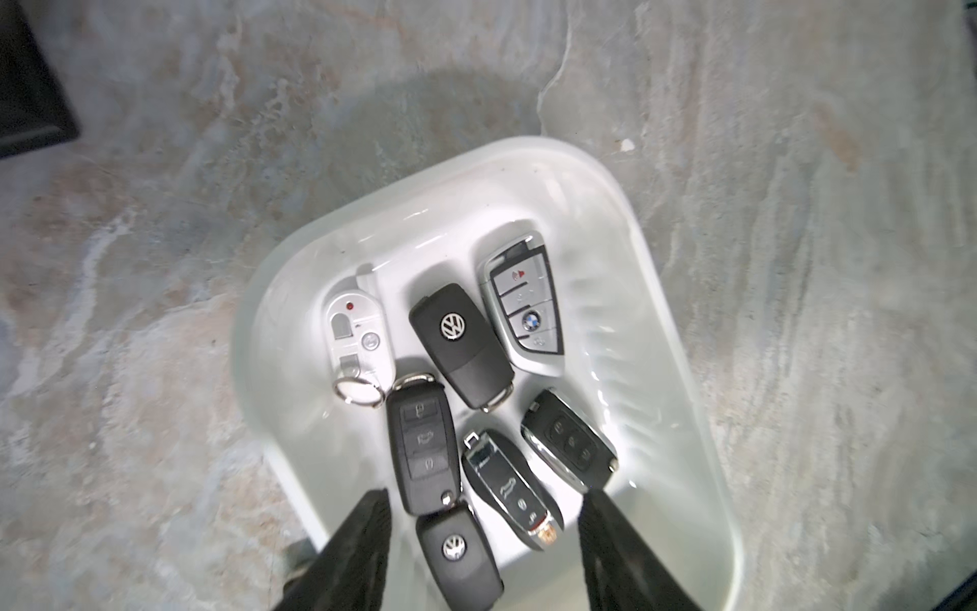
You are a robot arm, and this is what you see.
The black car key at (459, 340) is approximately 3.3 centimeters in width.
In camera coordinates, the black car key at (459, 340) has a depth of 17.4 centimeters.
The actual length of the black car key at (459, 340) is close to 6.6 centimeters.
